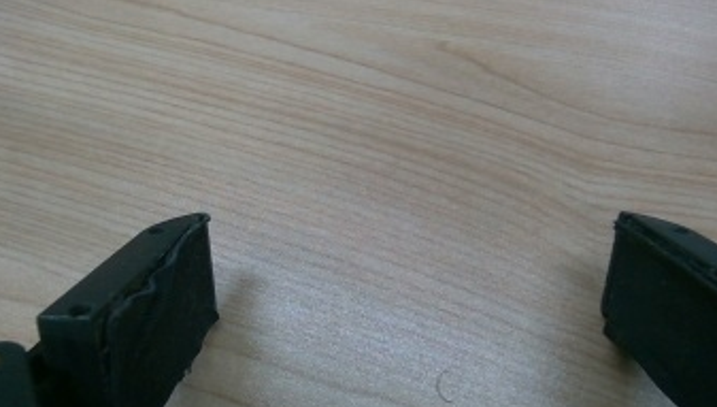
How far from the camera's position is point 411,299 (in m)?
0.101

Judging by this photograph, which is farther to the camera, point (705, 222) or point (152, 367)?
point (705, 222)

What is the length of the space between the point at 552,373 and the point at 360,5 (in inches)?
4.61

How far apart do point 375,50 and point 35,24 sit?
0.109 m

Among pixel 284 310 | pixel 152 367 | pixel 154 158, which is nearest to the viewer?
pixel 152 367

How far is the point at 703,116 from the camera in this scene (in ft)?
0.394

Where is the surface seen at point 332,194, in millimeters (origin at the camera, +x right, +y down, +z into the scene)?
(-6, -2, 114)

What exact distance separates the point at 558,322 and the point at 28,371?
0.092 m

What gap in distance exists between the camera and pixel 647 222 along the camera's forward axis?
3.02 inches

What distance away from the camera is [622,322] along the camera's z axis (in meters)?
0.084

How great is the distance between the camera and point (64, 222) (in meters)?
0.114

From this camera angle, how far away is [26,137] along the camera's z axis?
127mm

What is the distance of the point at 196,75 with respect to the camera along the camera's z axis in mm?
135

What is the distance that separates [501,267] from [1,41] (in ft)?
0.535

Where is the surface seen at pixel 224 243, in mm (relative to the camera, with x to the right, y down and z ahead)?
(-31, 10, 110)

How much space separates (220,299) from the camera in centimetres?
10.3

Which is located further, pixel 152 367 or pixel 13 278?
pixel 13 278

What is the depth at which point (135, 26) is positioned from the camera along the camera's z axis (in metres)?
0.146

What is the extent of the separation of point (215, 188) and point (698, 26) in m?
0.147

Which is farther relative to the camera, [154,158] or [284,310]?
[154,158]

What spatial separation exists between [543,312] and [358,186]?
51mm

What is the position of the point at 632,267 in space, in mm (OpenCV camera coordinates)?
(46, 11, 76)

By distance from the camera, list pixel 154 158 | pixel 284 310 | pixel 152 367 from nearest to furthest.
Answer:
pixel 152 367, pixel 284 310, pixel 154 158
